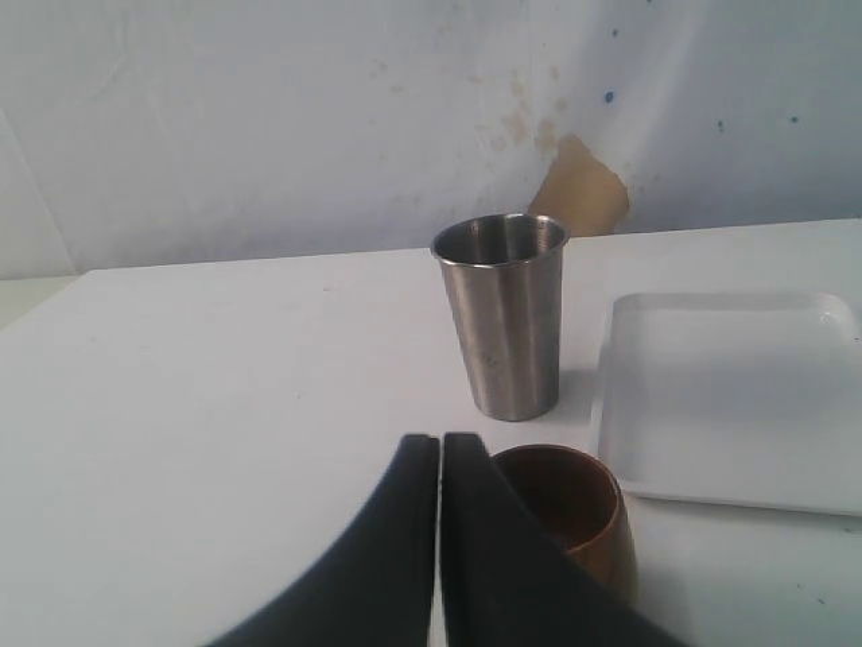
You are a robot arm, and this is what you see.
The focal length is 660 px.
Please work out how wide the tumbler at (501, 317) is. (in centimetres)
6.6
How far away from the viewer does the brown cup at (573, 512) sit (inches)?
11.6
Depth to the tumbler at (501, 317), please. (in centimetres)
38.3
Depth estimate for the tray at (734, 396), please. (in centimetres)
42.3
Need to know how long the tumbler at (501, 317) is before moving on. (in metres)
0.136
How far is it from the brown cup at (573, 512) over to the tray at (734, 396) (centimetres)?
18.6
